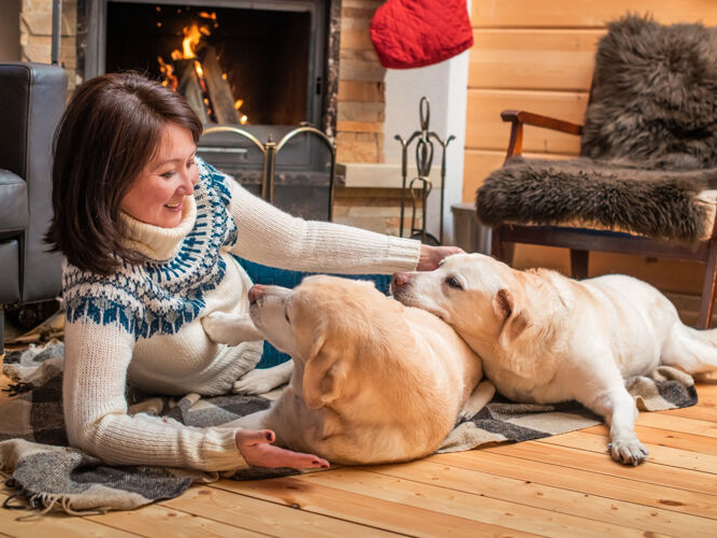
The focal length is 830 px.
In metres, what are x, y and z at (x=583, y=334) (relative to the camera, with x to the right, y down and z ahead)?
(0.53, 0.15, 1.98)

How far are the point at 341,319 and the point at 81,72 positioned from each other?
2.45 m

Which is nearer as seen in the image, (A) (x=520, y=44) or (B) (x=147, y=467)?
(B) (x=147, y=467)

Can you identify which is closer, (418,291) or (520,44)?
(418,291)

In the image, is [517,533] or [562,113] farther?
[562,113]

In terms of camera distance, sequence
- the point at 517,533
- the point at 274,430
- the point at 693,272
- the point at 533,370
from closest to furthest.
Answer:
the point at 517,533
the point at 274,430
the point at 533,370
the point at 693,272

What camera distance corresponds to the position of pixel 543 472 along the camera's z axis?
169 centimetres

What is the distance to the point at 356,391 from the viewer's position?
58.9 inches

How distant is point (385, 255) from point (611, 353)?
600mm

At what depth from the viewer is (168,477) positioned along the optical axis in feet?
4.98

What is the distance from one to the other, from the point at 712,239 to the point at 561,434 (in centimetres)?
117

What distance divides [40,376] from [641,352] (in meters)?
1.54

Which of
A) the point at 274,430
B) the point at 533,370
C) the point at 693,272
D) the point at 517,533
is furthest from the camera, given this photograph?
the point at 693,272

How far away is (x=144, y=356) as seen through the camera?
1.80m

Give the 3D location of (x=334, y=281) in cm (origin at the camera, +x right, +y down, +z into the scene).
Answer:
(-4, 2, 155)

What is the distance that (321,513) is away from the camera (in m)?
1.45

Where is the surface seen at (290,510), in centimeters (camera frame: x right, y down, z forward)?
(-12, 42, 146)

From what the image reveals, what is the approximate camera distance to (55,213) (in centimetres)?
161

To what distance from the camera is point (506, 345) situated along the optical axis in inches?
75.3

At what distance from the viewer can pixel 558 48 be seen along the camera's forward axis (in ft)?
12.5

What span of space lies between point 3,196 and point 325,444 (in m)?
1.12

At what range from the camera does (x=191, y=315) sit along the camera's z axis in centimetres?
181

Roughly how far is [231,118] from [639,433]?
2476 millimetres
